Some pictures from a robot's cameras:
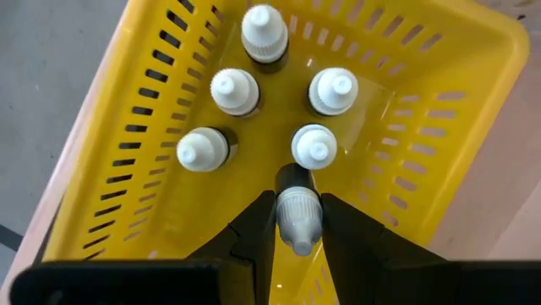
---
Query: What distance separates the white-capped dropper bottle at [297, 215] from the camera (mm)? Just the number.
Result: 92
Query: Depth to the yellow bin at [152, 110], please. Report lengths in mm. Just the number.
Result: 108
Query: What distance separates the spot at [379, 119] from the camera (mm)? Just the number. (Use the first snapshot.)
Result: 135
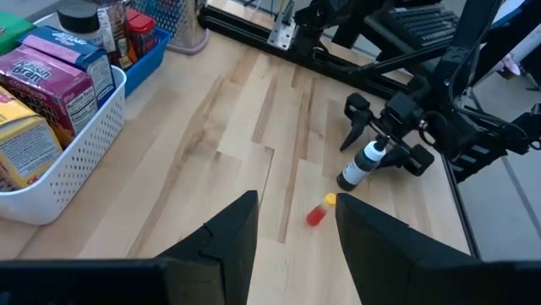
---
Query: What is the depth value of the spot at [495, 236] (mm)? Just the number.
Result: 1675
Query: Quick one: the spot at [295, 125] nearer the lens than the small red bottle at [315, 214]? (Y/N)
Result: N
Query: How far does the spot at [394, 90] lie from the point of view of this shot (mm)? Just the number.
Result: 693
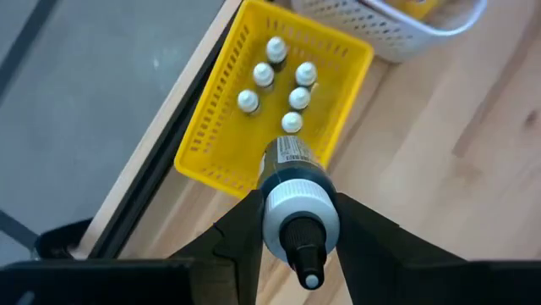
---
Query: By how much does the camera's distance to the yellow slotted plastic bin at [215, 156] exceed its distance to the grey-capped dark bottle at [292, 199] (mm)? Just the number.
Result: 182
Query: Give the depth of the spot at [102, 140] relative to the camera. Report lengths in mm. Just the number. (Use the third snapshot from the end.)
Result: 88
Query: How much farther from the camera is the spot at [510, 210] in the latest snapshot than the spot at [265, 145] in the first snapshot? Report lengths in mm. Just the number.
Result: 120
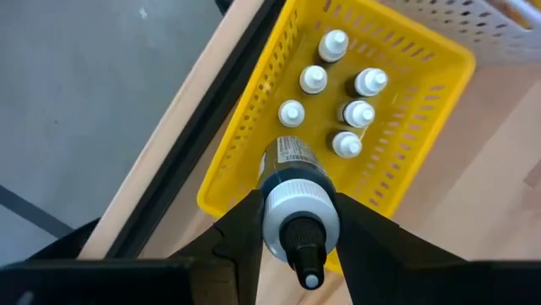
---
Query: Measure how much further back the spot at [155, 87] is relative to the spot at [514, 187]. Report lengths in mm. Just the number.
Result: 810
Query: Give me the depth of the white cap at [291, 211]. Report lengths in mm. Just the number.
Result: 90
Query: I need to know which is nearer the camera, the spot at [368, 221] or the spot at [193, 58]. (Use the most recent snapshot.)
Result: spot at [368, 221]
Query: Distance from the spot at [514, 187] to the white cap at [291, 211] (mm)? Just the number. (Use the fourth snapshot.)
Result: 234
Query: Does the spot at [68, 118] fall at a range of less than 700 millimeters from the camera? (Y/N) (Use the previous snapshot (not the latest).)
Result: N
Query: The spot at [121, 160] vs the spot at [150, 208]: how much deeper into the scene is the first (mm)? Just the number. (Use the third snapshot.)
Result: 861
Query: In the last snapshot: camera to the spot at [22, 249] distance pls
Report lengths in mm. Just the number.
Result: 1138
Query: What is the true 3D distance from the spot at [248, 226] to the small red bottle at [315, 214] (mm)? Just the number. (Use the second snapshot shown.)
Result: 311
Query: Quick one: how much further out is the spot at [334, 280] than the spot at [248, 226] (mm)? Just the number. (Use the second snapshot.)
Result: 271
